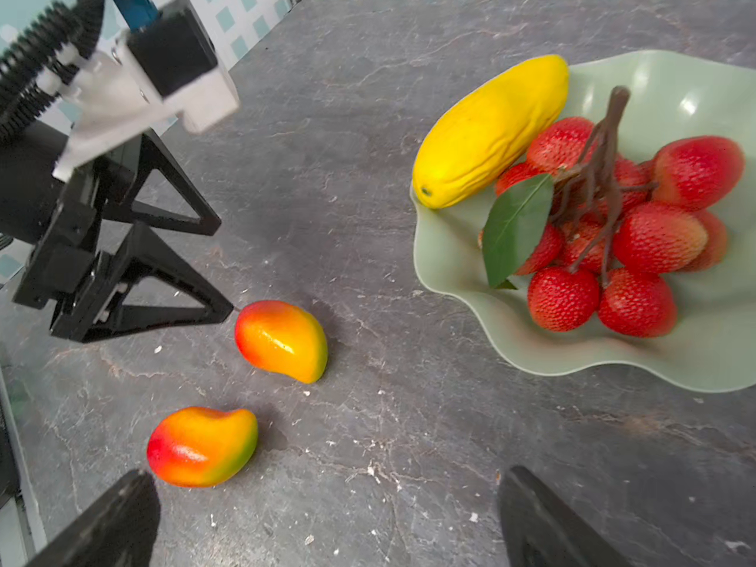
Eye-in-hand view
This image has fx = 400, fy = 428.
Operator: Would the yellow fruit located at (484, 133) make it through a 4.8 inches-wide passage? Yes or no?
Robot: Yes
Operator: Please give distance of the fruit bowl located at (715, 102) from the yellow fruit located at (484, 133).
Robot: About 5.8 inches, straight-line.
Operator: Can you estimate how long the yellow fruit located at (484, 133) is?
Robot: Roughly 5.2 inches at its longest.
